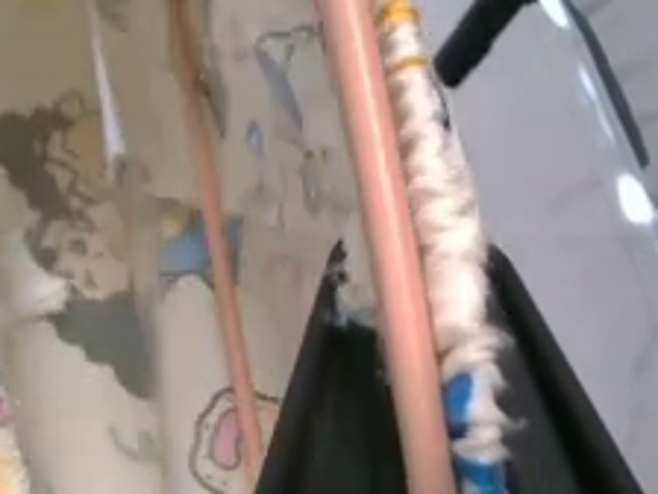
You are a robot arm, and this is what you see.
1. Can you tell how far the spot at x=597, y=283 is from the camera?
1.63 meters
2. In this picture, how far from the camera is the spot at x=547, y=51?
1.88 meters
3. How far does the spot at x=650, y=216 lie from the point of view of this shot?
1.76 meters
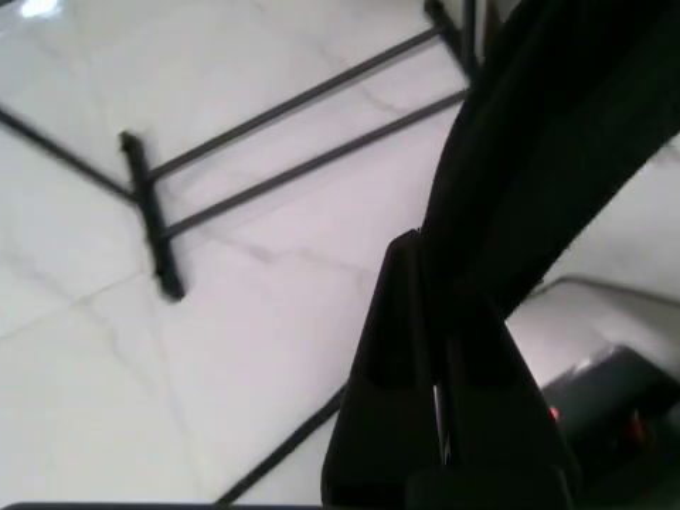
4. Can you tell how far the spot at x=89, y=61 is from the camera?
1.17 meters
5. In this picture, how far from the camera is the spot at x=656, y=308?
0.49 meters
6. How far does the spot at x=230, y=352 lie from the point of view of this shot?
0.84 meters
